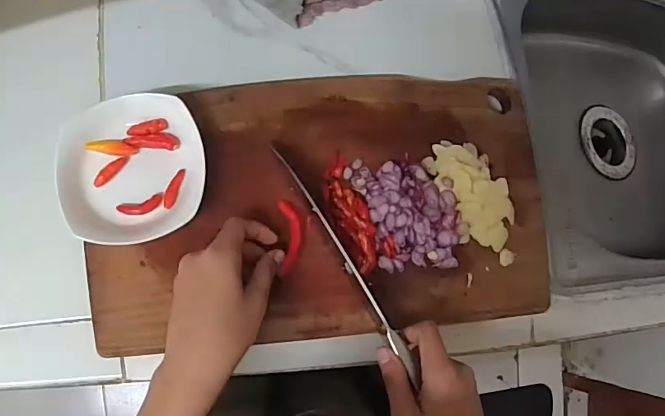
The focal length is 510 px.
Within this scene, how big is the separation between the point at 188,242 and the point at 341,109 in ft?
0.578

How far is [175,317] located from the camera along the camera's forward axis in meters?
0.338

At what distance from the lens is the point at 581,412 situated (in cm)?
137.4

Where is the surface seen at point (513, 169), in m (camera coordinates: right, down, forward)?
(0.172, -0.042, 0.461)

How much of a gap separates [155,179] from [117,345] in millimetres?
145

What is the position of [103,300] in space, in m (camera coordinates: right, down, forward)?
(-0.192, 0.075, 0.390)

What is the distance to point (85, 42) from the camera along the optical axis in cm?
46.0

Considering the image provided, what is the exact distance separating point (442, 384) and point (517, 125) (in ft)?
0.875

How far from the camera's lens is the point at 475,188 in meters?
0.426

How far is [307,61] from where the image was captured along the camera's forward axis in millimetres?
479

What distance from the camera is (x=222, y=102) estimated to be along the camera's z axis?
42.9cm

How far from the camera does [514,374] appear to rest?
4.497 feet

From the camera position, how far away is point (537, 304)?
0.439 m

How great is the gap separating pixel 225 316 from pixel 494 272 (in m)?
0.245

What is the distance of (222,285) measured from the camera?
0.334 meters

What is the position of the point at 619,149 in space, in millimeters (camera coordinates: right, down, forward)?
(443, -111, 686)
